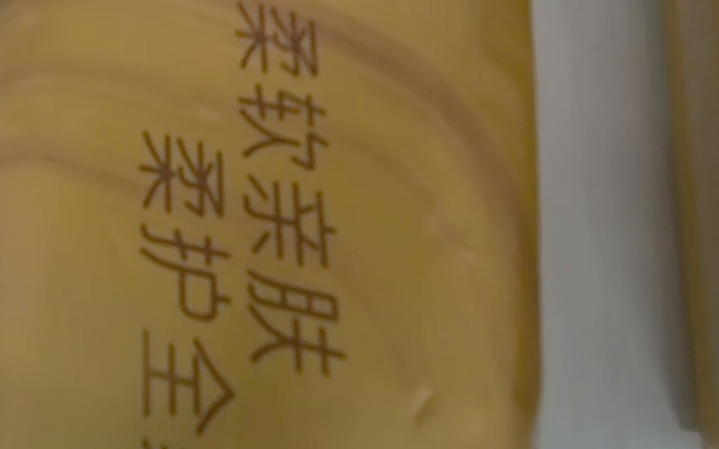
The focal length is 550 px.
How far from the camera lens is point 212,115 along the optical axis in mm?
61

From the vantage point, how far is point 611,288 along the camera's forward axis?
16.3cm

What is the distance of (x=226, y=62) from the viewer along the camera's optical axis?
0.062 metres

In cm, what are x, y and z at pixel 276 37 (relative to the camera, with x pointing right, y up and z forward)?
(-1.0, 2.1, 6.4)

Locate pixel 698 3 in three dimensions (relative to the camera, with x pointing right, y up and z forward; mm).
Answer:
(80, 51, 158)

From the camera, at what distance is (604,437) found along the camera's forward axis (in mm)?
156

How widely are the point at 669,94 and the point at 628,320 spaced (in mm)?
60

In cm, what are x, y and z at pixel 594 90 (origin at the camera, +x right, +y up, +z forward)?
(6.3, 3.5, 17.4)

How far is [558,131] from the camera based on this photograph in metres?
0.169

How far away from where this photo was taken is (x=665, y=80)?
6.98 inches

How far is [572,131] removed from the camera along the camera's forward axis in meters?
0.170

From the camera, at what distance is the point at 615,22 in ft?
0.587

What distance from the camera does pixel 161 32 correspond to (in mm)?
61

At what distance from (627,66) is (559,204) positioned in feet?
0.145

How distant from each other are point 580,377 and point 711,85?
72 mm

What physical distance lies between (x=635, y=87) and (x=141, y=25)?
0.501ft
